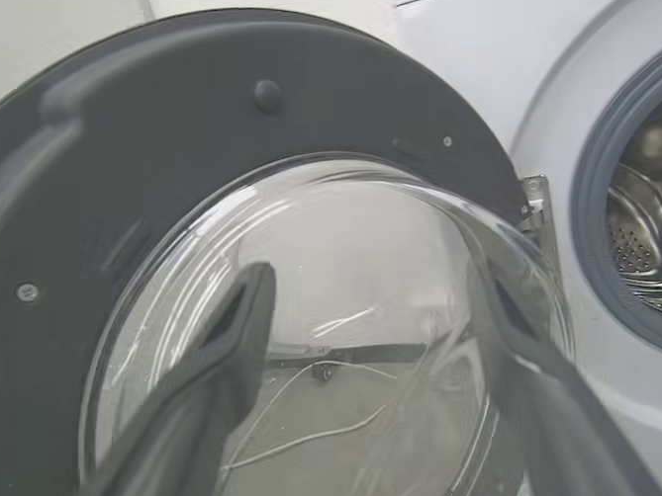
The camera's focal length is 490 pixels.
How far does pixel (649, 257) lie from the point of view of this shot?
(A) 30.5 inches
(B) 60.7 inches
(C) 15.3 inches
A
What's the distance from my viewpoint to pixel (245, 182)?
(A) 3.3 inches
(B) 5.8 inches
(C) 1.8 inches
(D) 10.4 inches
D
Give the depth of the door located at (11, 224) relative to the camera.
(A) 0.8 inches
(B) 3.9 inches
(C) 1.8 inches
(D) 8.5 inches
D
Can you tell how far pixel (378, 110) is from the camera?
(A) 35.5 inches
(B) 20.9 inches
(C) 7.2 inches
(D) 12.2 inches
D
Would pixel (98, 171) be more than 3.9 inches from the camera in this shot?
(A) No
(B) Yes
B
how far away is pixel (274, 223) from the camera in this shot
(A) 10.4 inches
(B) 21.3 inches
A
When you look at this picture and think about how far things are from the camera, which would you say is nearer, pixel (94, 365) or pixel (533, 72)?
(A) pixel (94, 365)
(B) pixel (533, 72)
A
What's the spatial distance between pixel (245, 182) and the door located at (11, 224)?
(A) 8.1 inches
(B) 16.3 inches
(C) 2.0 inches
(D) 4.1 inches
D
